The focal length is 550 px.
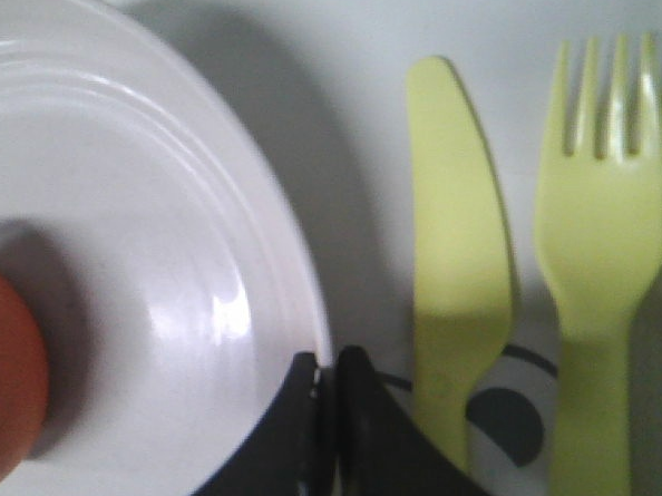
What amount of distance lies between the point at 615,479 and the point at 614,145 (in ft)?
0.22

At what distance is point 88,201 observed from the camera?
14.8 cm

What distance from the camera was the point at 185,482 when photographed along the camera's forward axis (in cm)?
14.8

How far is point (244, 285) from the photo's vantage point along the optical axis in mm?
139

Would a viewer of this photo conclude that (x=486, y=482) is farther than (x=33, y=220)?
No

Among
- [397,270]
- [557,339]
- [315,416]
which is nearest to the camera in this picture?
[315,416]

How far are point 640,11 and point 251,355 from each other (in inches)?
4.68

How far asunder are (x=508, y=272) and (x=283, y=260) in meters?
0.05

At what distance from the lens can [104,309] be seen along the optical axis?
0.496ft

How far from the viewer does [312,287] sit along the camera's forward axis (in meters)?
0.12

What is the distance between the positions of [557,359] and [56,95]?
0.14 meters

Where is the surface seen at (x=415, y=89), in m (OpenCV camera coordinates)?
(0.022, -0.041, 0.142)

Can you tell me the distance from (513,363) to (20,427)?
0.12 m

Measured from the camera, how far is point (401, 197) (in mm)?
144

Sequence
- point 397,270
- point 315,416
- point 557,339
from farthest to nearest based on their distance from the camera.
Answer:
point 397,270 → point 557,339 → point 315,416

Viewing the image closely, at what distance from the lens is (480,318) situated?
0.13m

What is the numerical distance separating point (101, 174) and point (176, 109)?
0.03 meters

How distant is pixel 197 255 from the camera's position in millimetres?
142

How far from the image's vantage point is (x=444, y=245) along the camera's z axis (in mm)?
134

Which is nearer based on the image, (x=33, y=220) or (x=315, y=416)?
(x=315, y=416)

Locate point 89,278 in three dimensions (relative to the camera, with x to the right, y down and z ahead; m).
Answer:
(-0.066, 0.008, 0.151)

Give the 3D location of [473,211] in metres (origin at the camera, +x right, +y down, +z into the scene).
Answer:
(0.034, -0.009, 0.132)

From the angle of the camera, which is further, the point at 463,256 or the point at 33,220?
the point at 33,220
